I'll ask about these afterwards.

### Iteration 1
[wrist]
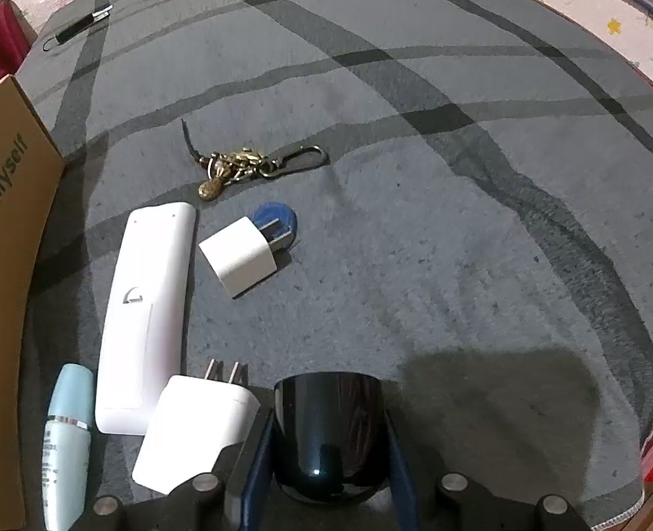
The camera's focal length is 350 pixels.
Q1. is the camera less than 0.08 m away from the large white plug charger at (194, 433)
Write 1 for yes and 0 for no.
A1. 0


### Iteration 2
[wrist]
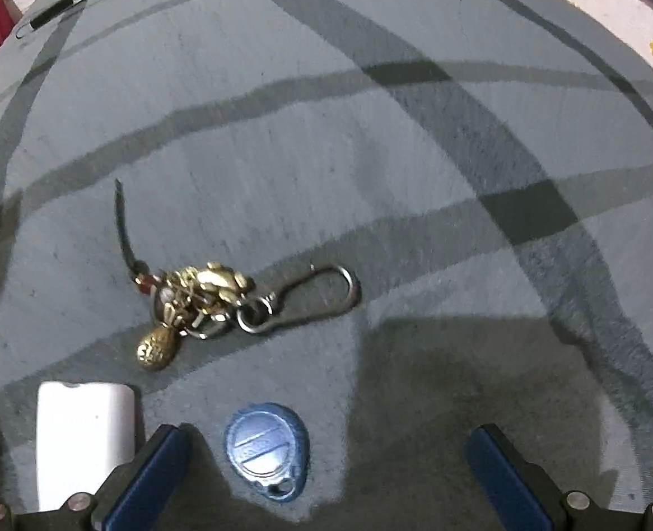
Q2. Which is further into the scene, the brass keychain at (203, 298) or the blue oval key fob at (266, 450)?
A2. brass keychain

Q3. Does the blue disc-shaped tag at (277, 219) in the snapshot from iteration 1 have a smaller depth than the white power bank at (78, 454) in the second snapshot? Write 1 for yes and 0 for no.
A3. 0

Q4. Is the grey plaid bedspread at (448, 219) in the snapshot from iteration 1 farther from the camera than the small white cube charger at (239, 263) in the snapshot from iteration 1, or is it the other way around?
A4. grey plaid bedspread

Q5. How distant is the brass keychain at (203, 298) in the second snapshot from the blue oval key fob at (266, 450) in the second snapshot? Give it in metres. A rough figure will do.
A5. 0.06

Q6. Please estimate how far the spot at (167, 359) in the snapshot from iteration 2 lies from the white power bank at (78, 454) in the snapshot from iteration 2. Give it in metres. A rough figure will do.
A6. 0.05

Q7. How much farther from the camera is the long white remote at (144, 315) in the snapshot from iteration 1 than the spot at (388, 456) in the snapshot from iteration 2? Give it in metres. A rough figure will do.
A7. 0.06

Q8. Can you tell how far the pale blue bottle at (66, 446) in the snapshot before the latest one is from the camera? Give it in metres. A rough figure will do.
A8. 0.11

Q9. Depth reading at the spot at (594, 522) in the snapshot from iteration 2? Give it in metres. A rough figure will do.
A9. 0.04

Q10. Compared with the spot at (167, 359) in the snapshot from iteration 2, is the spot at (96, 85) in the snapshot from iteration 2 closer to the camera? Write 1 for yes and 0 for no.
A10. 0

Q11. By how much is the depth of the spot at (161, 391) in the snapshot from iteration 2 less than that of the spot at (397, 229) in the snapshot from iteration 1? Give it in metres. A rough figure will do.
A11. 0.08

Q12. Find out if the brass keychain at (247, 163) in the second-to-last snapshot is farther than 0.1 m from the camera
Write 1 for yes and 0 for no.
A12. 1

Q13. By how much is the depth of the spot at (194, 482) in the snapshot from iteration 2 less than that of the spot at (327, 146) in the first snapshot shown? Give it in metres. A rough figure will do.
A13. 0.14

